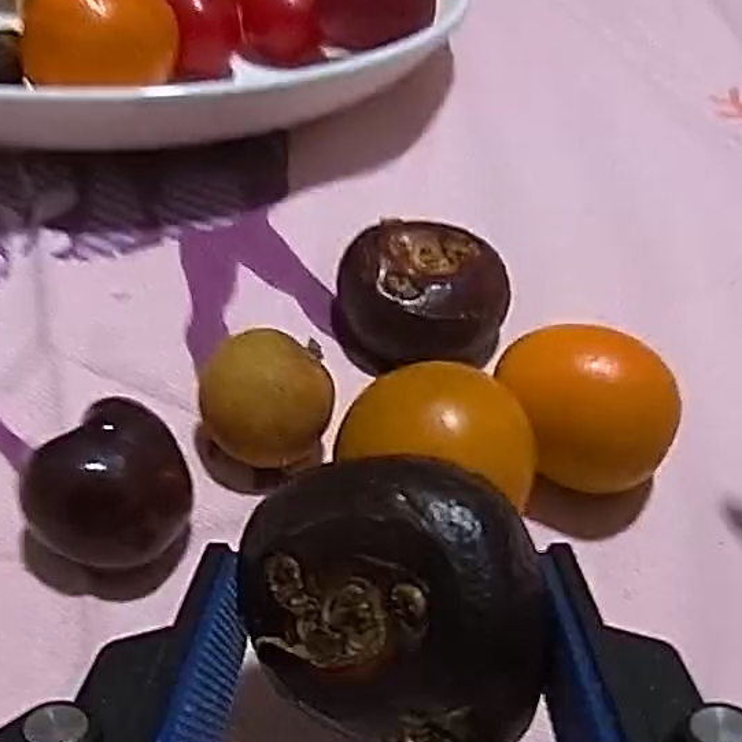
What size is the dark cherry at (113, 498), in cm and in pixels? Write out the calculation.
True size: about 2.7 cm
Opposite edges: (63, 434), (159, 557)
Size in pixels = sqrt((159 - 63)^2 + (557 - 434)^2) = 156 px
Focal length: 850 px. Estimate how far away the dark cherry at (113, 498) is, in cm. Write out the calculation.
Distance = focal length * true size / size in pixels = 850 * 2.7 / 156 = 14.7 cm
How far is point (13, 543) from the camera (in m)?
0.15
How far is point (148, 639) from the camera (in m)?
0.10
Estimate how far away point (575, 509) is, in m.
0.17
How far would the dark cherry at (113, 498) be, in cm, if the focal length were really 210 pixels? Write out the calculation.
Distance = focal length * true size / size in pixels = 210 * 2.7 / 156 = 3.6 cm
